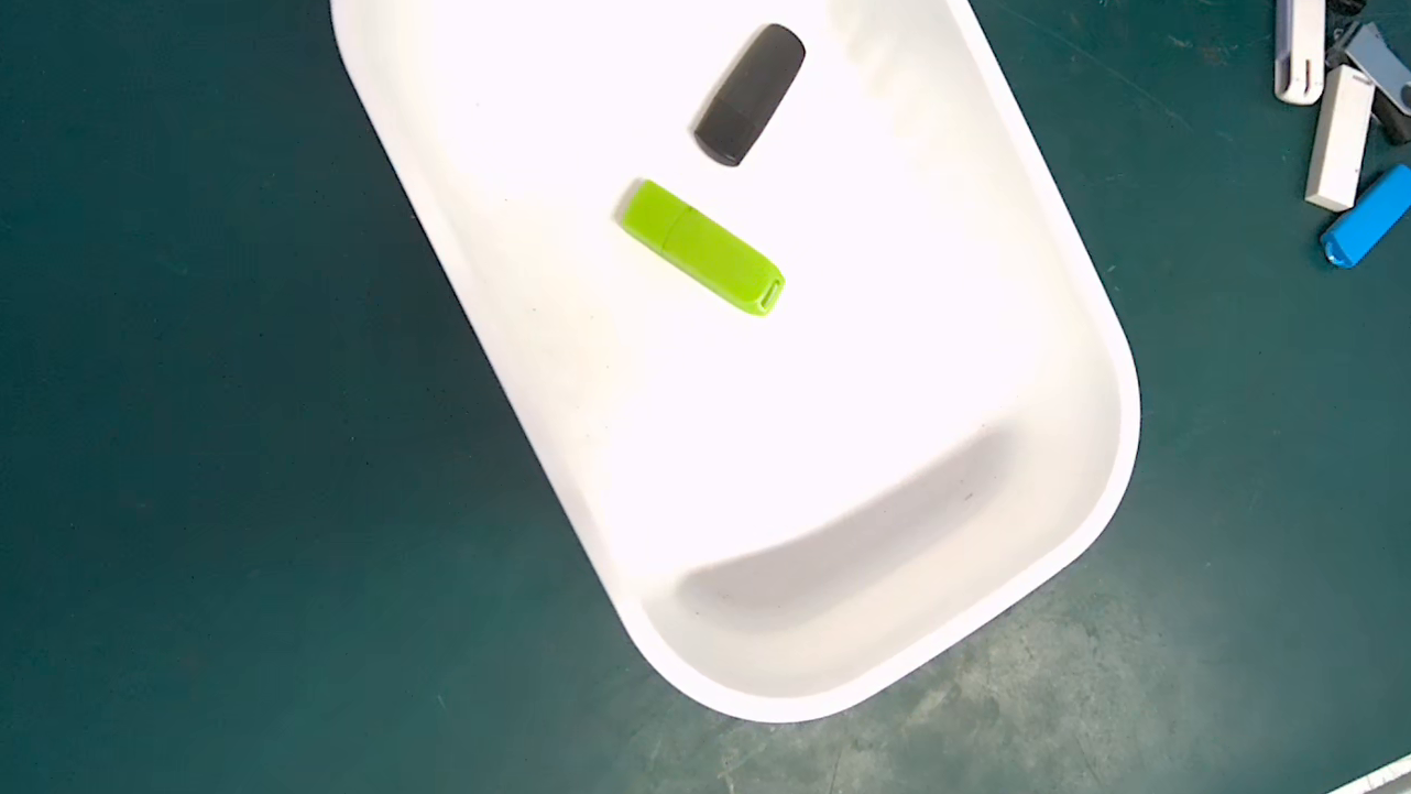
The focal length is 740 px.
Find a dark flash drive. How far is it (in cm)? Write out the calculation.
Position in the image: (768, 67)
Endpoints: (710, 155), (792, 32)
Size in pixels = sqrt((792 - 710)^2 + (155 - 32)^2) = 148 px
Actual size ≈ 5.2 cm
Distance from the camera = focal length * actual size / size in pixels = 740 * 5.2 / 148 = 26.0 cm
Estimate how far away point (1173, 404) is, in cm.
29.3
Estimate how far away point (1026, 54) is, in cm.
29.2
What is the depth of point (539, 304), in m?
0.243
